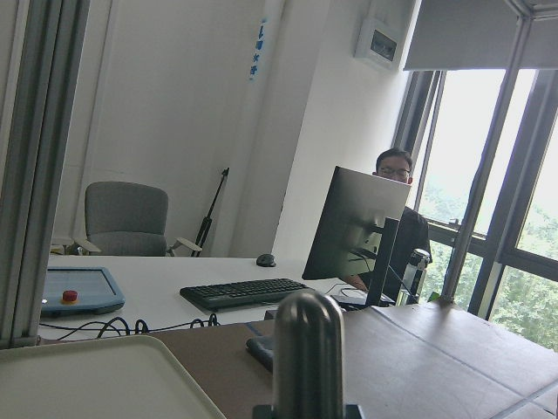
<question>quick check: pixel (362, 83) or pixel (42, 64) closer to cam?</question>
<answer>pixel (42, 64)</answer>
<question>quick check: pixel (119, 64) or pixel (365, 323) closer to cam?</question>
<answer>pixel (365, 323)</answer>
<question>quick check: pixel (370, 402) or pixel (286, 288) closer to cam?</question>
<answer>pixel (370, 402)</answer>
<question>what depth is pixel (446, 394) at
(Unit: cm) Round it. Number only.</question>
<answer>71</answer>
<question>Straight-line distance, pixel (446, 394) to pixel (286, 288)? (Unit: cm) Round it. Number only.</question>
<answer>68</answer>
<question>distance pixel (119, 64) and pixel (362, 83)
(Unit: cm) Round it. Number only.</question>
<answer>153</answer>
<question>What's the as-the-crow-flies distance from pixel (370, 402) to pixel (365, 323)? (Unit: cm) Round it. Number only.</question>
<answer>34</answer>
